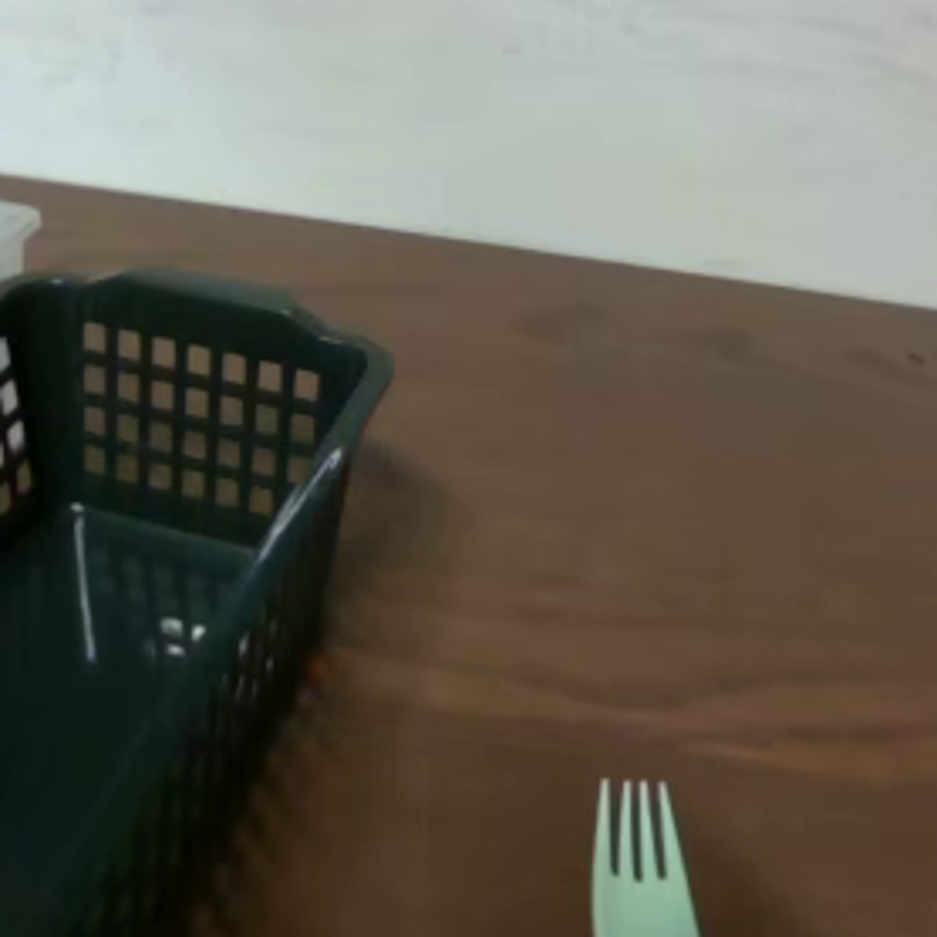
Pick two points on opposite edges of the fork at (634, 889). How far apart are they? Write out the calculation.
Real span ≈ 2.6 cm
Endpoints: (591, 895), (688, 882)
Span in the image = √((688 - 591)² + (895 - 882)²) = 98 px
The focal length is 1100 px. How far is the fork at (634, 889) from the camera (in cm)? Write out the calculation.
Distance from the camera = focal length × real span / span in the image = 1100 × 2.6 / 98 = 29.2 cm
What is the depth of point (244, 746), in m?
0.278
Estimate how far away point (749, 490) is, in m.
0.434
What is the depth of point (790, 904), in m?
0.278
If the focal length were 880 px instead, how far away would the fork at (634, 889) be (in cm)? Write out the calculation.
Distance from the camera = focal length × real span / span in the image = 880 × 2.6 / 98 = 23.3 cm
